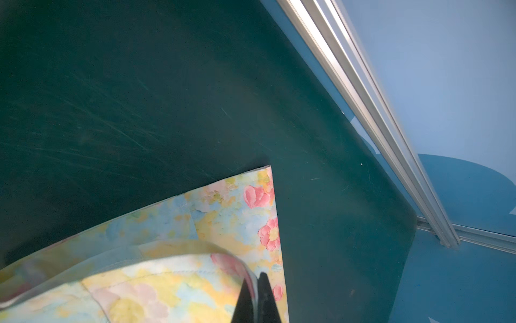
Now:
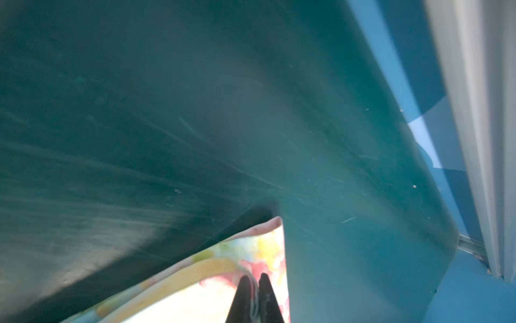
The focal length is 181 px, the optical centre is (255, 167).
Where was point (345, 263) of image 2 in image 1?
[315, 211]
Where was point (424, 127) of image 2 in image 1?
[360, 125]
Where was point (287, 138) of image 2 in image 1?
[271, 122]
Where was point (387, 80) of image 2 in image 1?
[328, 94]
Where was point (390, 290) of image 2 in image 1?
[357, 247]
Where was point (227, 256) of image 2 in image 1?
[242, 182]
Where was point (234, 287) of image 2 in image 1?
[246, 200]
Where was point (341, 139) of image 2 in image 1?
[303, 126]
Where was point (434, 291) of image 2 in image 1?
[403, 264]
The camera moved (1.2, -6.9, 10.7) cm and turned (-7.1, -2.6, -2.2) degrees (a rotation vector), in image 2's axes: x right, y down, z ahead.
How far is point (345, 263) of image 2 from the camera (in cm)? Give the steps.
Match in image 1: (315, 211)
Lens distortion: small, but non-square pixels can throw off triangulation
Depth ≈ 21.3 cm
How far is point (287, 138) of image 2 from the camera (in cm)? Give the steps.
Match in image 1: (271, 122)
Lens distortion: small
With the camera's turn undone = (271, 122) rotated by (7.1, 2.6, 2.2) degrees = (282, 98)
Parallax in y = 98 − 138 = -40 px
Pixels from centre = 98 − 167 = -69 px
Depth = (focal length × move down − pixels from centre × move ahead) ÷ parallax = (181 × (-6.9) − (-69) × 10.7) ÷ (-40) = (-1248.9 − (-738.3)) ÷ (-40) = -510.6 ÷ (-40) = 12.8 cm
